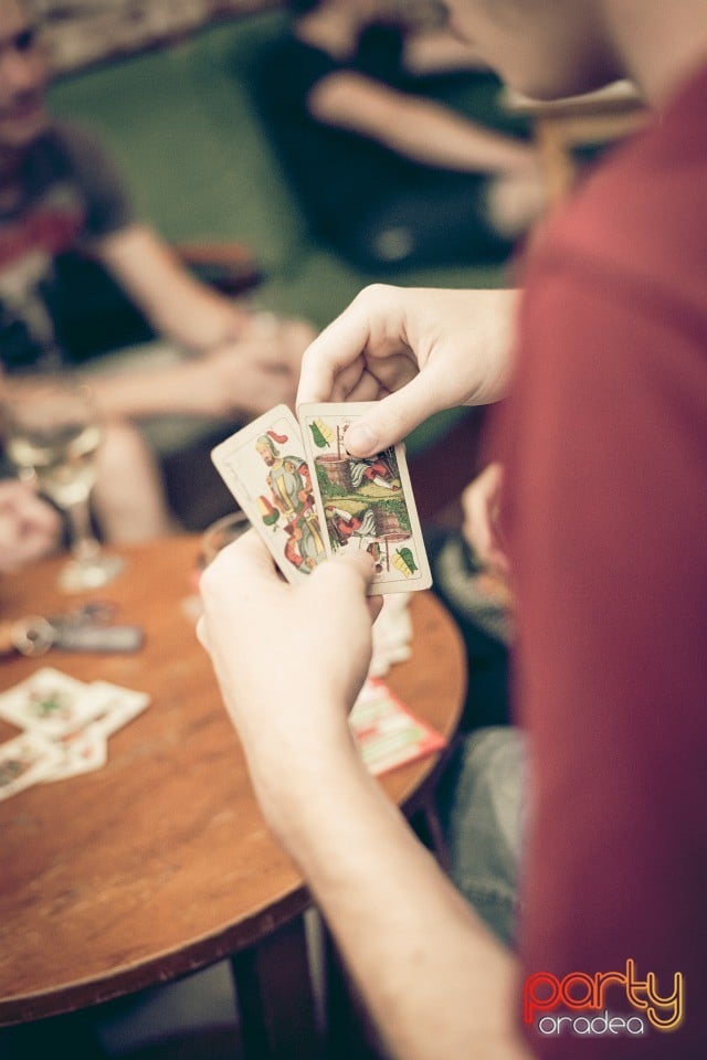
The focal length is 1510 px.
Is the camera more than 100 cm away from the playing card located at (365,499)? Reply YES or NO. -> NO
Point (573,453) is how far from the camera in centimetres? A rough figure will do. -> The camera is 46 cm from point (573,453).
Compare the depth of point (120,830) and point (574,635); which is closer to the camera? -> Point (574,635), it seems.
